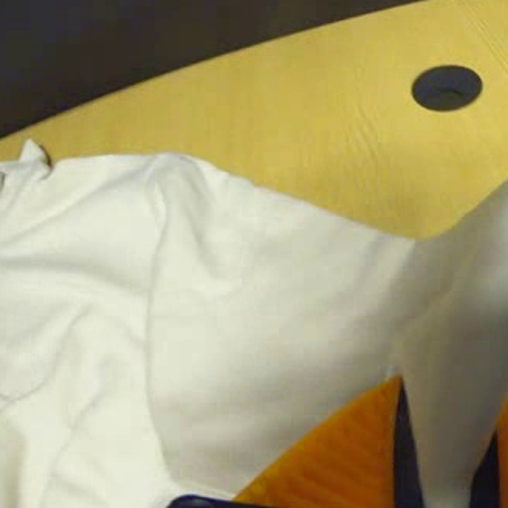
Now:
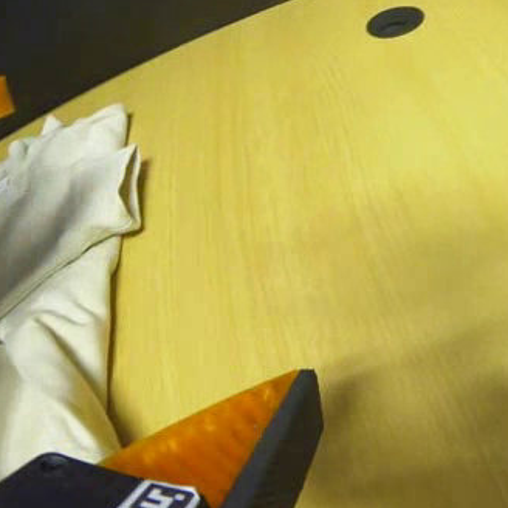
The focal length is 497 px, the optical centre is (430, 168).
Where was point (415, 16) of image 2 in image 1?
[470, 82]
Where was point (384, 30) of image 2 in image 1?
[434, 98]
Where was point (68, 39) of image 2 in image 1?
[51, 57]
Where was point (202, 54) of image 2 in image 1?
[208, 87]
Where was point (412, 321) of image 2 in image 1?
hidden
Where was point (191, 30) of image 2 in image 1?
[196, 53]
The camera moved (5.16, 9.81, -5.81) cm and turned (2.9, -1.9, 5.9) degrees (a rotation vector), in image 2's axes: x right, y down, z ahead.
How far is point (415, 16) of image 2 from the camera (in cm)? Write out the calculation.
Match in image 1: (470, 82)
Lens distortion: too large to triangulate
Estimated depth ≈ 44.2 cm
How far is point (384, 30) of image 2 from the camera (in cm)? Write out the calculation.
Match in image 1: (434, 98)
Lens distortion: too large to triangulate
Estimated depth ≈ 43.7 cm
